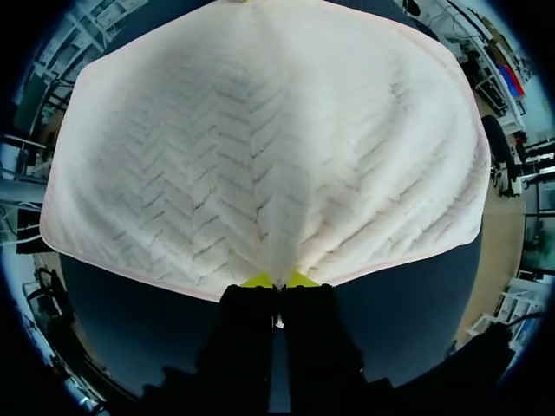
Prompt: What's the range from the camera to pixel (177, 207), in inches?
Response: Estimated at 4.7 in.

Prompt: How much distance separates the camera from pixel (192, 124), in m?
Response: I'd estimate 0.121 m.

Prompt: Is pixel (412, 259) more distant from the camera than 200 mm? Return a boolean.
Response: false

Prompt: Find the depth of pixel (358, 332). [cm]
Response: Somewhere near 12.7 cm.

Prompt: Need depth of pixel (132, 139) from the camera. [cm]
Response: Around 12.6 cm.

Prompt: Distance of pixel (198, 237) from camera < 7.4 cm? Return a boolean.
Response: false

